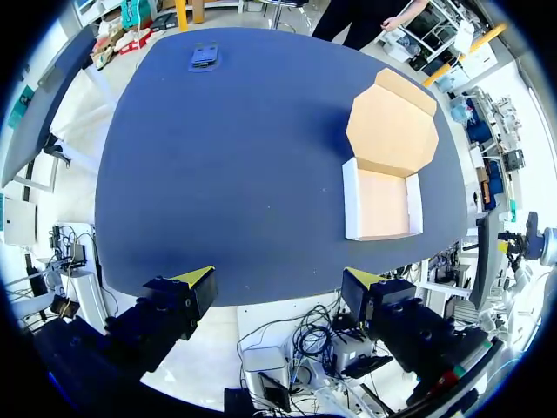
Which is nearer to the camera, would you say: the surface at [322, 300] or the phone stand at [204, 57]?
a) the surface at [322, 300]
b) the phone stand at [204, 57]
b
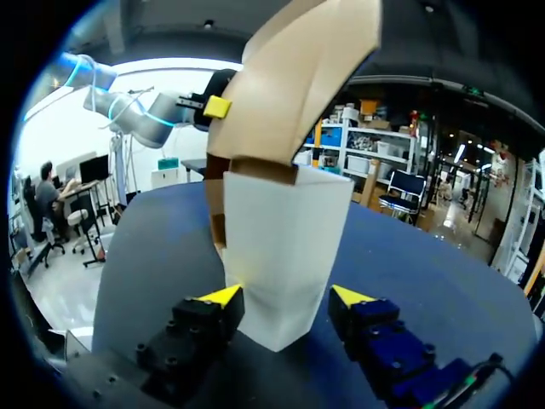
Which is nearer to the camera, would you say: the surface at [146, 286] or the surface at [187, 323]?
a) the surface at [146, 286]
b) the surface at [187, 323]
b
